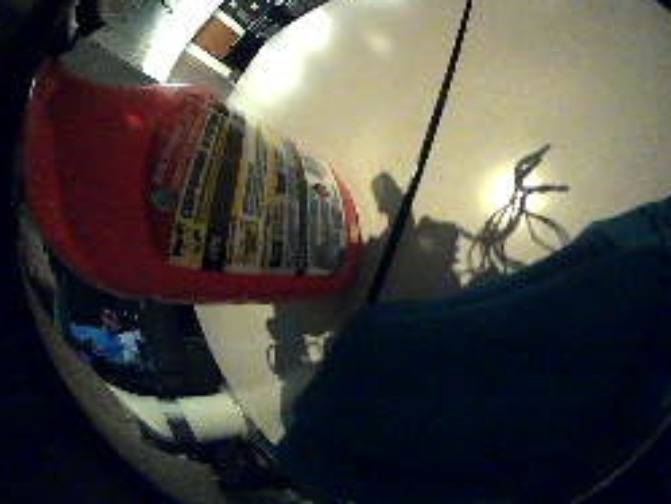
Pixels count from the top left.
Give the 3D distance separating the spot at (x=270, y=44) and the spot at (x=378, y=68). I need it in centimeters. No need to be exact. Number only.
70
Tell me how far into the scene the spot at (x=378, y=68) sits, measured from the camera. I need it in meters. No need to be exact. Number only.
0.15
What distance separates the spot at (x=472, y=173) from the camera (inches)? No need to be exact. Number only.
4
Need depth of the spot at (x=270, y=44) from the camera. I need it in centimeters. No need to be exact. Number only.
48
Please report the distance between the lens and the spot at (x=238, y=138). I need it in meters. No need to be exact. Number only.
0.07
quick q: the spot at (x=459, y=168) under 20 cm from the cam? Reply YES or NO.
YES.
